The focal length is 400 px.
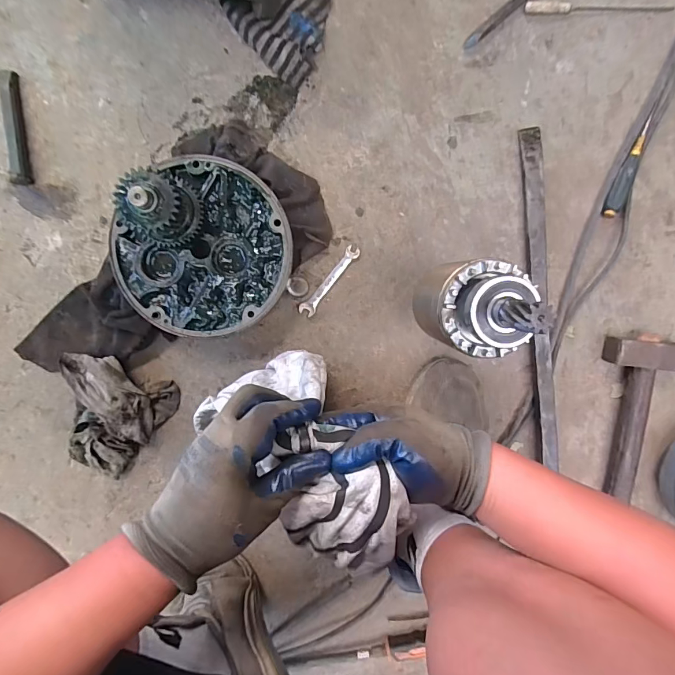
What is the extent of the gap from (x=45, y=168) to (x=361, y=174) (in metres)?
0.407

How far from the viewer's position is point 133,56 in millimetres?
506

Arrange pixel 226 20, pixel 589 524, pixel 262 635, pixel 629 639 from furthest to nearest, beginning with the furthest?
pixel 262 635, pixel 226 20, pixel 589 524, pixel 629 639

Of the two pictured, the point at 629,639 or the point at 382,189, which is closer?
the point at 629,639

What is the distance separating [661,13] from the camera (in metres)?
0.528

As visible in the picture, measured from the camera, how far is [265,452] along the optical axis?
0.950ft

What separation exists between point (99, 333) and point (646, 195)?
30.38 inches

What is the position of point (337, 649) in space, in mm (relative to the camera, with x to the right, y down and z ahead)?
(0, 490, 632)

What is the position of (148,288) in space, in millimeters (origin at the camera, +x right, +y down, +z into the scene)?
(-235, -61, 501)

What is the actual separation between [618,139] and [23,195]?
795 millimetres

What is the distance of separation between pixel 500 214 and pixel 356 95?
9.82 inches

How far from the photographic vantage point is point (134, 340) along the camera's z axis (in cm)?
52.5

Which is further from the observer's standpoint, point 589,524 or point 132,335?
point 132,335

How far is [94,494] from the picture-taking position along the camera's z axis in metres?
0.592

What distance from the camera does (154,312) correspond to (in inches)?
19.67

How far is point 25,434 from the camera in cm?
57.0

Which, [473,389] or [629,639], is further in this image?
[473,389]

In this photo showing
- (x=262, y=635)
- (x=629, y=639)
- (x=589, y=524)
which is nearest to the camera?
(x=629, y=639)

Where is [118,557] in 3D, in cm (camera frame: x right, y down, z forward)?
(-14.5, 14.6, 26.6)

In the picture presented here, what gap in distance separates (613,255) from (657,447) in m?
0.301

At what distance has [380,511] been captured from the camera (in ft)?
1.037

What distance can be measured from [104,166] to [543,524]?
0.622 metres

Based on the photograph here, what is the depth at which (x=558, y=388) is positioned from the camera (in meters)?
0.594
